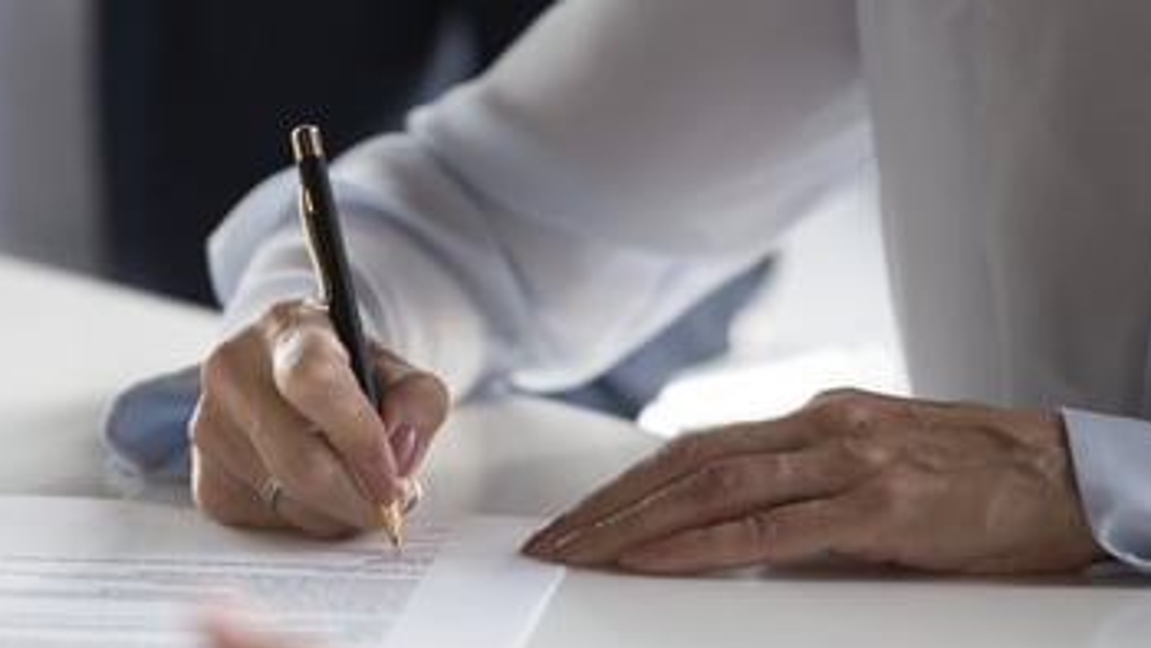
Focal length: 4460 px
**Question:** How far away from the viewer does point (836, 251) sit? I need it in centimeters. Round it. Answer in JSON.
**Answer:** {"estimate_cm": 244}

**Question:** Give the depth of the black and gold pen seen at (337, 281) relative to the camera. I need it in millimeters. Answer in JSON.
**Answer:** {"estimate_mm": 1265}

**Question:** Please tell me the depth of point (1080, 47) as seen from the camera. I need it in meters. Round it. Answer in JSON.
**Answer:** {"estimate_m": 1.34}

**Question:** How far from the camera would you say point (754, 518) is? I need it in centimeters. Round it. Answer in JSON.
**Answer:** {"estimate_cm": 120}

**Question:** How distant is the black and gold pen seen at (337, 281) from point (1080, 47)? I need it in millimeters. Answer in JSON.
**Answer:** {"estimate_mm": 248}

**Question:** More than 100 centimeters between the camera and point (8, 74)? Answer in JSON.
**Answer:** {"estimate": true}

